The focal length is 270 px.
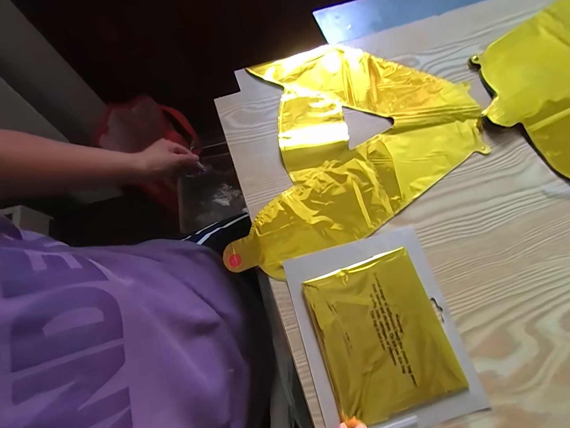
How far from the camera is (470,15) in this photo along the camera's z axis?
456mm

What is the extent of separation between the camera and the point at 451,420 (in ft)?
0.88

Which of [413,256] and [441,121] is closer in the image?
[413,256]

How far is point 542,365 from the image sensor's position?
283 millimetres

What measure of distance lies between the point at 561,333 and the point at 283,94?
44.3 cm

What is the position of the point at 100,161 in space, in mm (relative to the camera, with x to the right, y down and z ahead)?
(-277, -79, 406)

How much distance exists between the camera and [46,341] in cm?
16.5

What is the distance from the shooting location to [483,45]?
43.2 cm

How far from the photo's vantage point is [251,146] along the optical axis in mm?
378

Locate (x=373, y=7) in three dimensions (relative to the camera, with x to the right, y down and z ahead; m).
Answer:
(0.160, -0.375, 0.491)

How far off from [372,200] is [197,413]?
0.30m

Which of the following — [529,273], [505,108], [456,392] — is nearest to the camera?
[456,392]

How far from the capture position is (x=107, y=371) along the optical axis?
0.18 m

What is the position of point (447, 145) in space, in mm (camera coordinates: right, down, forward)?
(225, -95, 373)

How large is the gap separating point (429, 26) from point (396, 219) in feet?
1.12

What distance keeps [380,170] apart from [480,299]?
18.8cm

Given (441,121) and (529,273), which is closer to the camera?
(529,273)

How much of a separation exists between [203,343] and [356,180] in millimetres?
273

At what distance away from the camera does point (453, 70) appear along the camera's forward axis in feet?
1.37

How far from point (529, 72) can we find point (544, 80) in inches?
0.90

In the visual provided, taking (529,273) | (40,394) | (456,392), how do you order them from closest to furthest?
(40,394) → (456,392) → (529,273)

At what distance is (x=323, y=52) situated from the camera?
419 millimetres

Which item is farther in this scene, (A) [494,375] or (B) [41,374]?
(A) [494,375]
